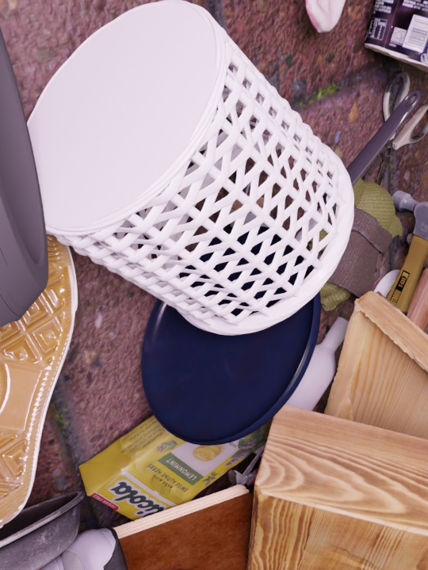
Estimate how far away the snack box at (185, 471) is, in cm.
73.2
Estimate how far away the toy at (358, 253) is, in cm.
83.1
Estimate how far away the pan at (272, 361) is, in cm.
62.2
